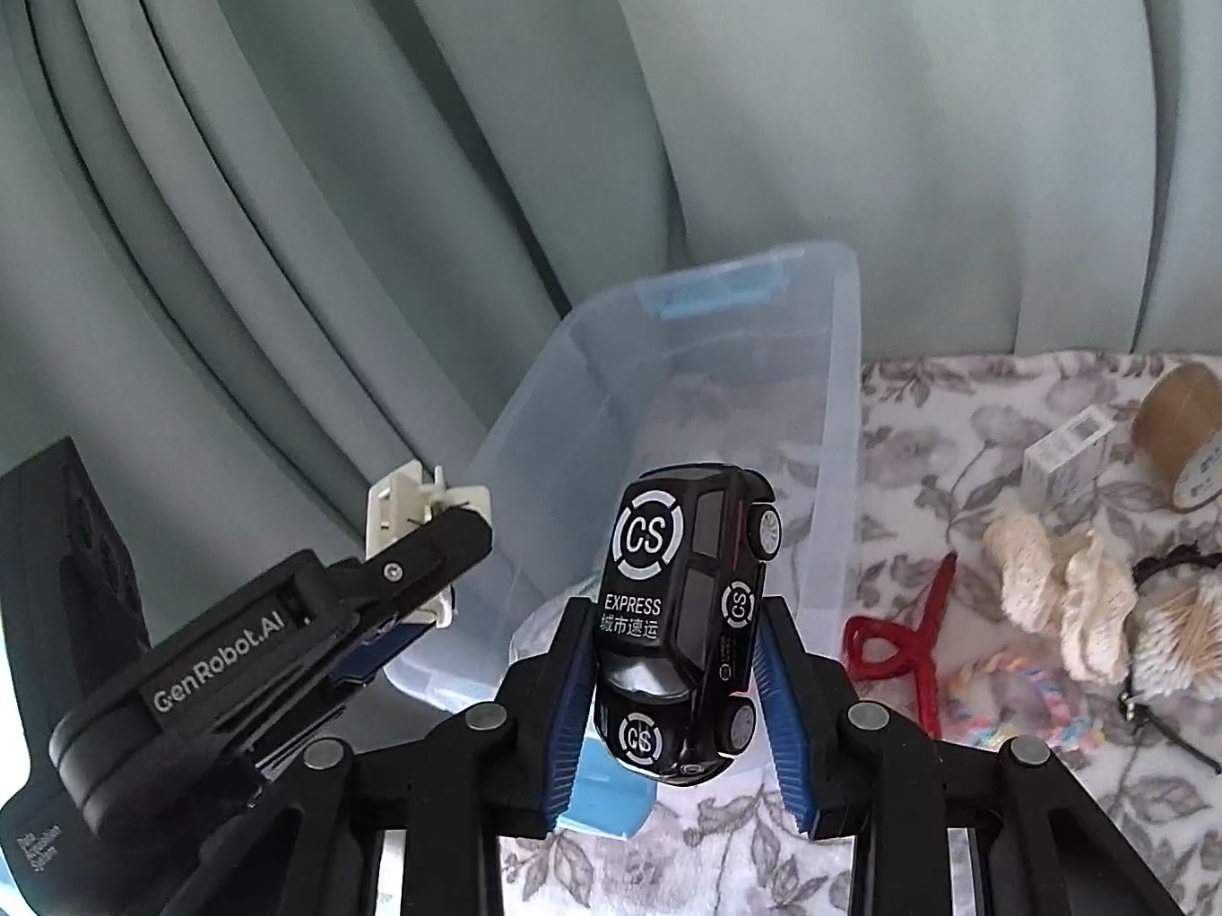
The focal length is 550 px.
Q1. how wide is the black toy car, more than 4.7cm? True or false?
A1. false

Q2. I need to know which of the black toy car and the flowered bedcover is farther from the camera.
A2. The black toy car lies farther out.

